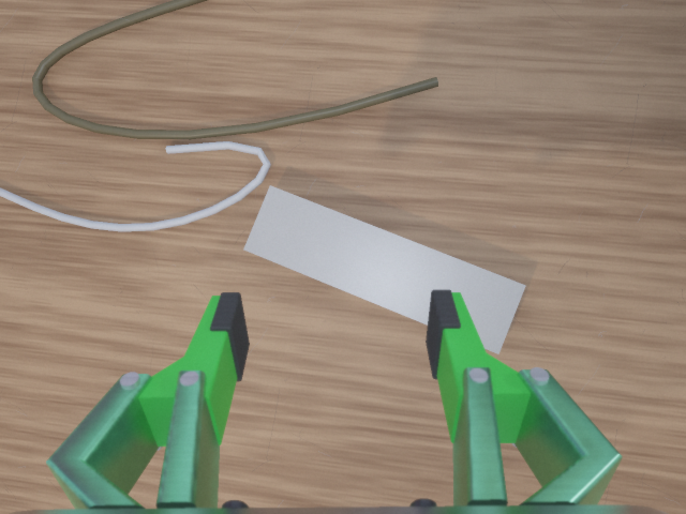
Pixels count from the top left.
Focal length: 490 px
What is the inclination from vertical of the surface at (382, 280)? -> 90°
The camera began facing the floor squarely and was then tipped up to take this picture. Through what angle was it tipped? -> 7°
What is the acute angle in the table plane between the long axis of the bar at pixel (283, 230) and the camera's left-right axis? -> 22°
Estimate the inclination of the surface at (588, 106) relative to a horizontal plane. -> 0°
